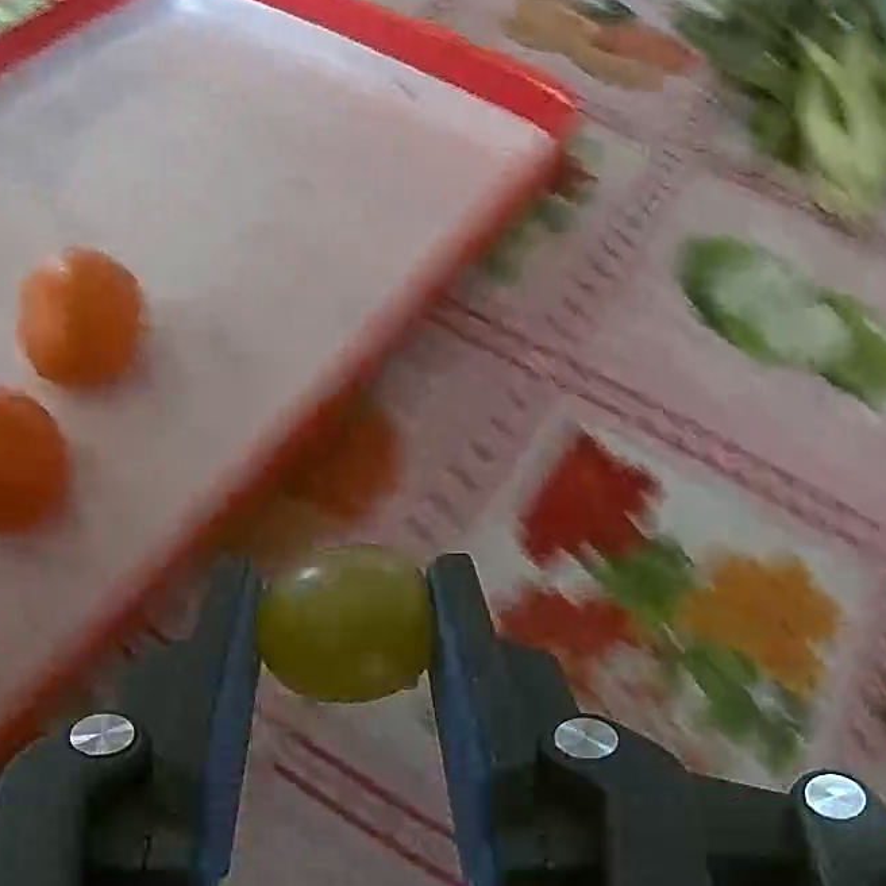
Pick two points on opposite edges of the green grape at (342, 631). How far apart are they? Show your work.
Physical span ≈ 2.2 cm
Edges: (337, 547), (348, 704)
Apparent span = √((348 − 337)² + (704 − 547)²) = 157 px
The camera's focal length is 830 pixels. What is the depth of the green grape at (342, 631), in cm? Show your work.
Depth = focal length × physical span / apparent span = 830 × 2.2 / 157 = 11.6 cm
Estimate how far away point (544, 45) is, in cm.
32.2
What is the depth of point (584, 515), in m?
0.192
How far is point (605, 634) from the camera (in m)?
0.174
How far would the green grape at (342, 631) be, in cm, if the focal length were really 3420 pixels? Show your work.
Depth = focal length × physical span / apparent span = 3420 × 2.2 / 157 = 47.9 cm
